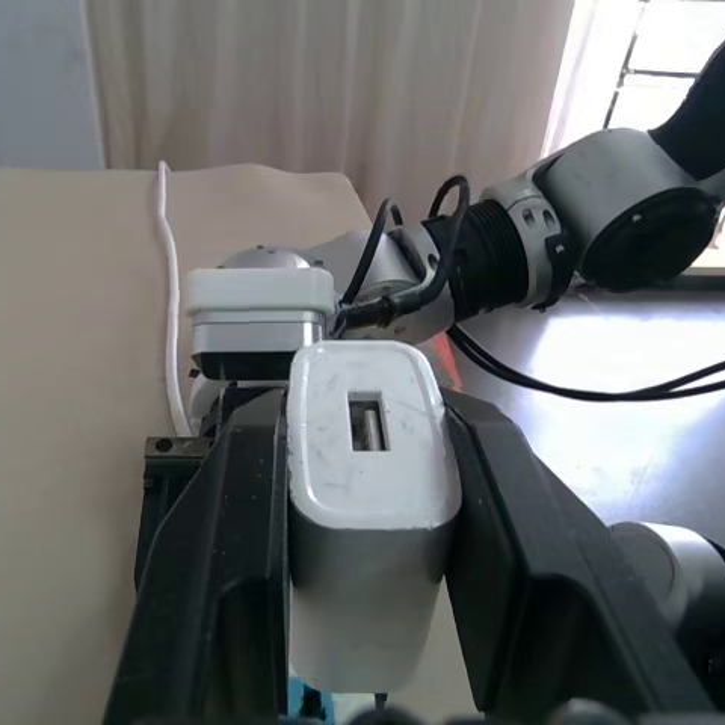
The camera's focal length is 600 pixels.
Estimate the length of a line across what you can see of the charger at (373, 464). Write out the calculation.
Physical size: about 5.7 cm
Edges: (372, 339), (377, 691)
Size in pixels = sqrt((377 - 372)^2 + (691 - 339)^2) = 352 px
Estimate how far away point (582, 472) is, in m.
1.336
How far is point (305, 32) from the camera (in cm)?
143.3
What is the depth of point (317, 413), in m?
0.082
